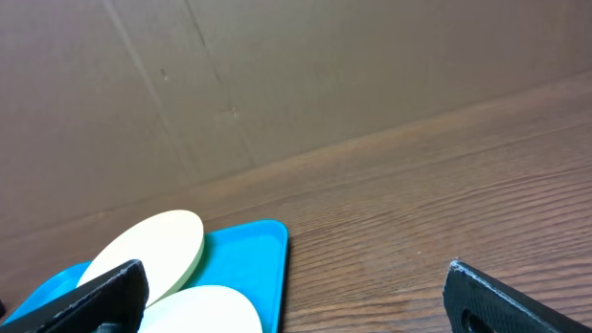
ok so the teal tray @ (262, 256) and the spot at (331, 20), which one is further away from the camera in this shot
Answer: spot at (331, 20)
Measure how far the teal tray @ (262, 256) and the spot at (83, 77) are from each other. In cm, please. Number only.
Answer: 50.9
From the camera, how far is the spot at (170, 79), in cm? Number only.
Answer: 58.4
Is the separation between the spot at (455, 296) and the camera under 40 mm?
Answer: no
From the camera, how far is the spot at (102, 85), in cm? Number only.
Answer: 59.7
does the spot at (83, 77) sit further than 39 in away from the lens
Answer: no
